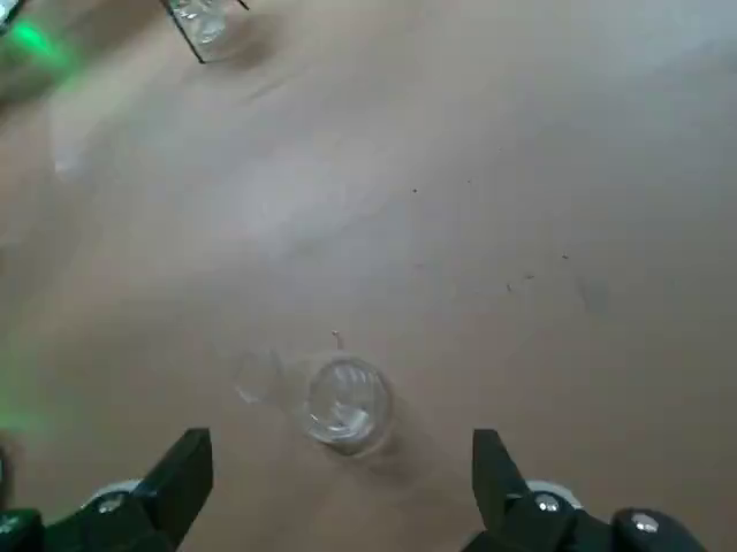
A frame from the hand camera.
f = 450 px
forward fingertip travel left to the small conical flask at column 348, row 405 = 9.3 in
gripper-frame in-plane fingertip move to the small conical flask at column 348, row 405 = left 0.5 in and down 3.5 in
